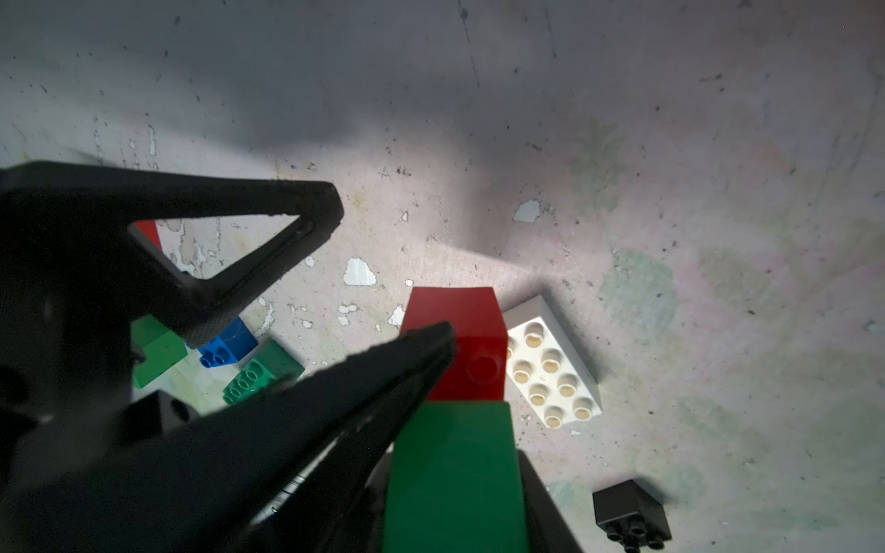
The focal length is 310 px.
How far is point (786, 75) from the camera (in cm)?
10.2
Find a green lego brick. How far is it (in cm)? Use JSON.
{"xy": [444, 434], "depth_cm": 7.8}
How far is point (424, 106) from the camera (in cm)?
13.4
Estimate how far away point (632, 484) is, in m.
0.200
